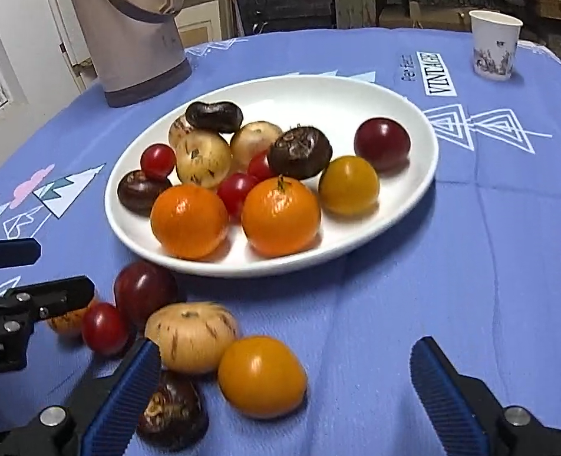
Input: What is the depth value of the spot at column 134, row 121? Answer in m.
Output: 0.456 m.
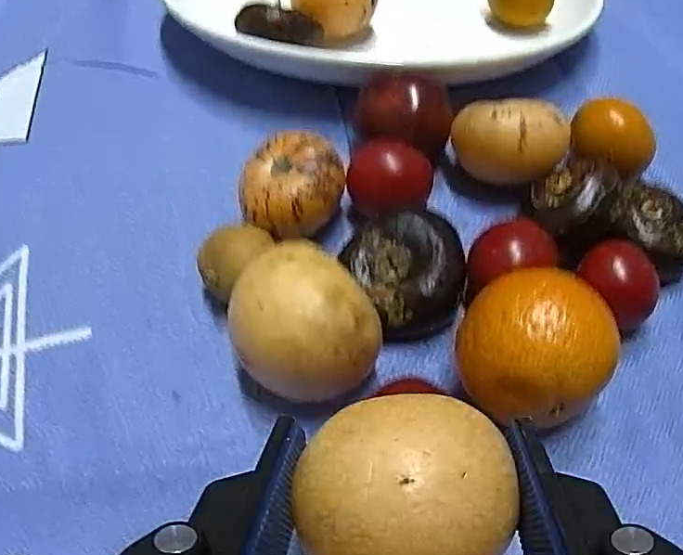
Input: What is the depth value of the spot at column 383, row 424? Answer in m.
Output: 0.102 m.
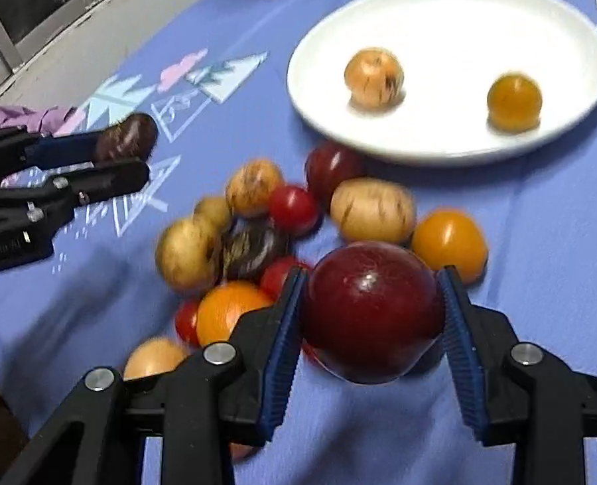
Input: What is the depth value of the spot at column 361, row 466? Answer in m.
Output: 0.167 m.
